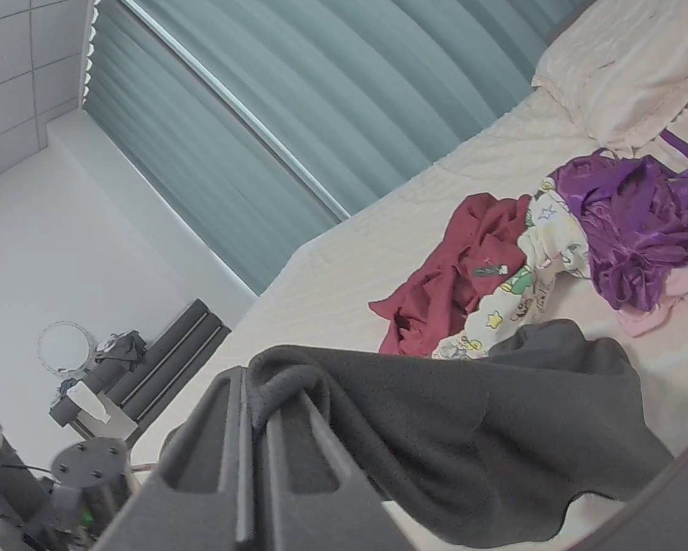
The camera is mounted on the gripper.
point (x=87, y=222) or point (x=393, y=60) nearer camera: Point (x=393, y=60)
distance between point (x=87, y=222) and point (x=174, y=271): 3.4 feet
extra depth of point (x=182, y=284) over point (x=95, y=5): 4.7 feet
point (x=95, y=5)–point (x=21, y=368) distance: 10.4 feet
